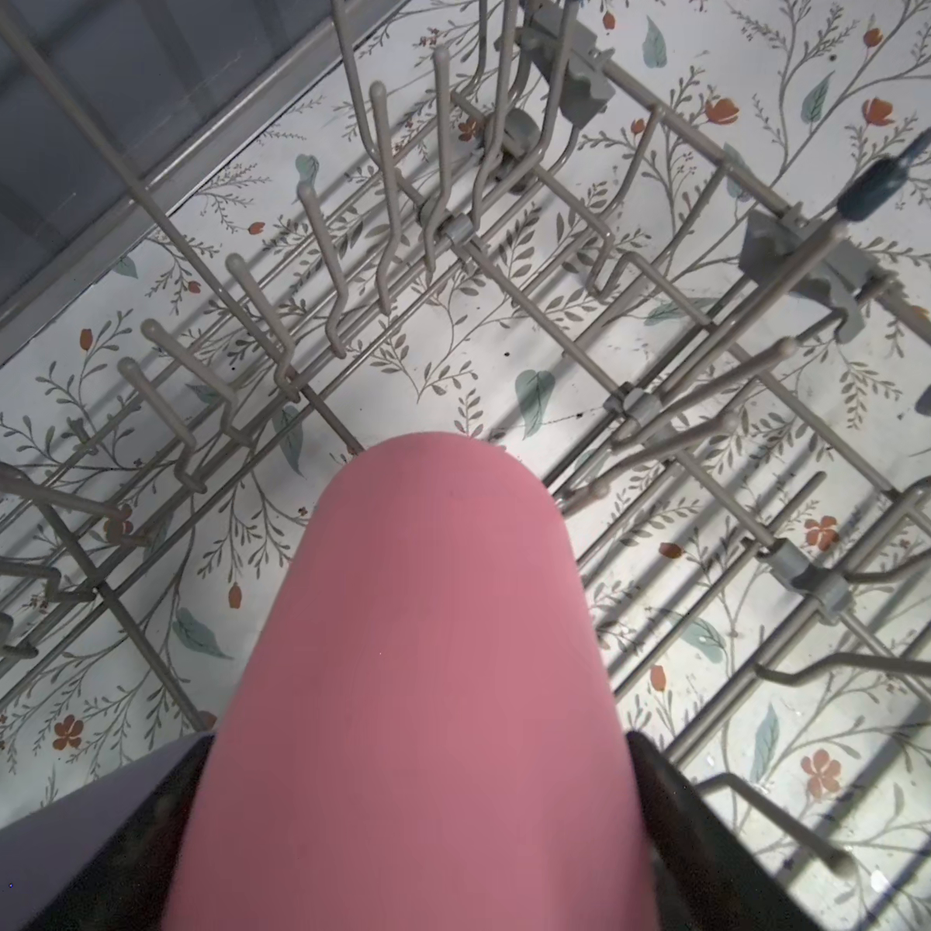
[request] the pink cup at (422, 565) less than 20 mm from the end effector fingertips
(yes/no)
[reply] No.
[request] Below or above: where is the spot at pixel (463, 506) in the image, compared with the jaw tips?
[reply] Above.
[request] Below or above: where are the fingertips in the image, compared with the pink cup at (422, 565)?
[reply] Below.
